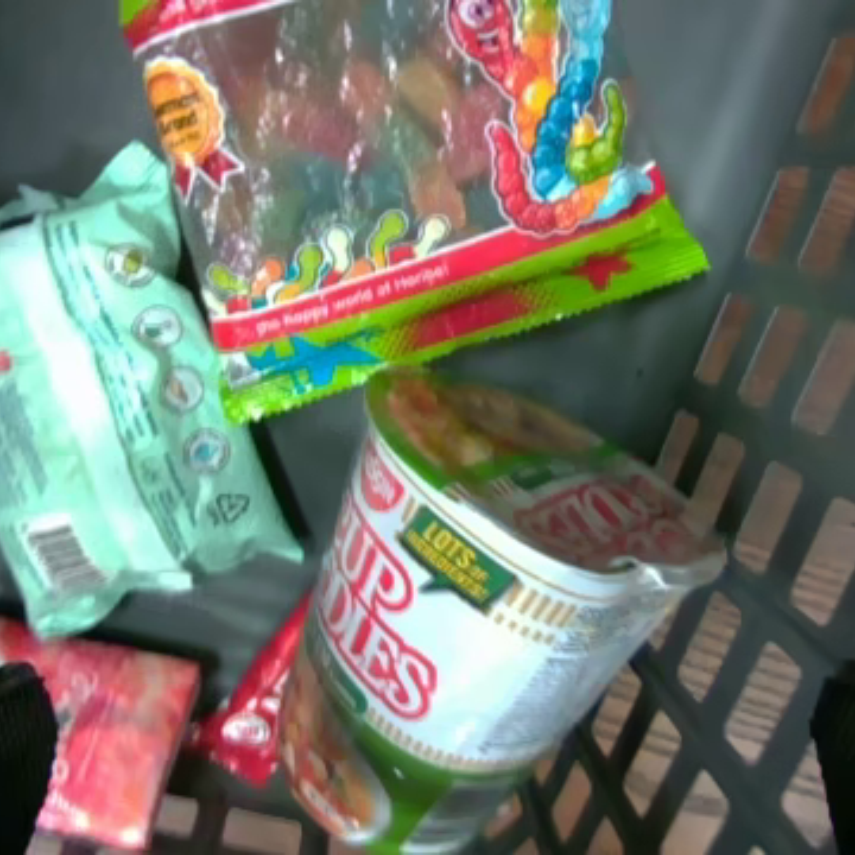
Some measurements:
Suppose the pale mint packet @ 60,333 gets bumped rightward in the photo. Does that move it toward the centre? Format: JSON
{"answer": "yes"}
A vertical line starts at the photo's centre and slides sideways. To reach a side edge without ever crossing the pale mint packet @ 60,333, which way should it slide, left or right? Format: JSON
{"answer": "right"}
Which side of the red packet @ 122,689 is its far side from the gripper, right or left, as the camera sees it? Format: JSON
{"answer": "left"}
